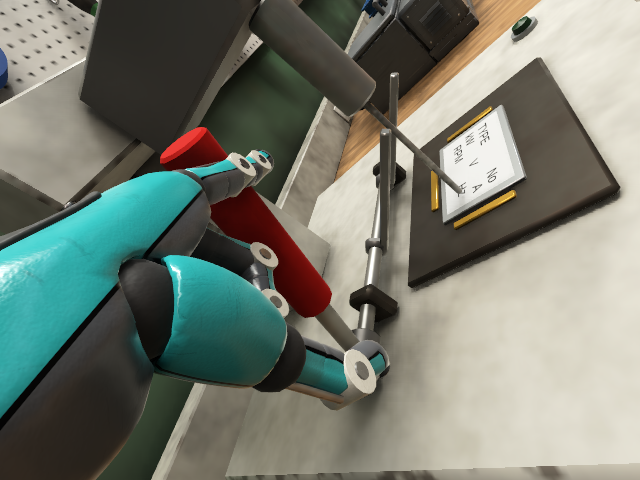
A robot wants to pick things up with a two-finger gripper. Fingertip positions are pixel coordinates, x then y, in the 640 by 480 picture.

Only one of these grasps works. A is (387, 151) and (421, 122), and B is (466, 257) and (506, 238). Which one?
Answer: A

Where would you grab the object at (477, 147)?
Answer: [[380, 151], [432, 109]]

